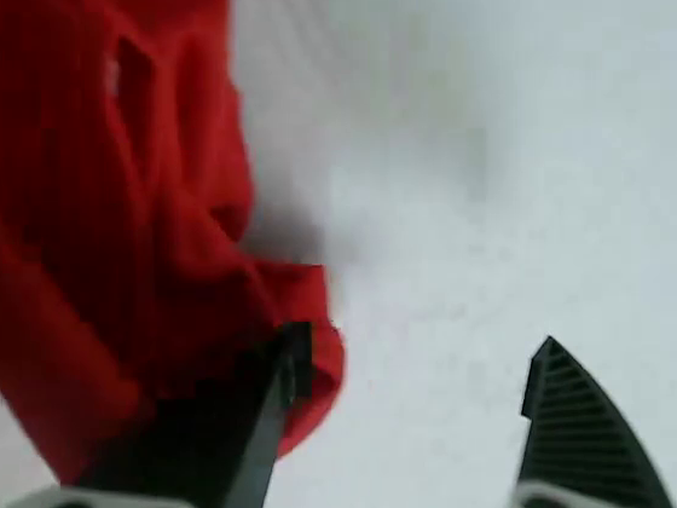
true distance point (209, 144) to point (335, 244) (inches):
1.8
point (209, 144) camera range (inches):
4.9
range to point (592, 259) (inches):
6.5
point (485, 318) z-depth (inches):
6.5
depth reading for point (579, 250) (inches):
6.5
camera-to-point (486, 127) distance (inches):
6.0
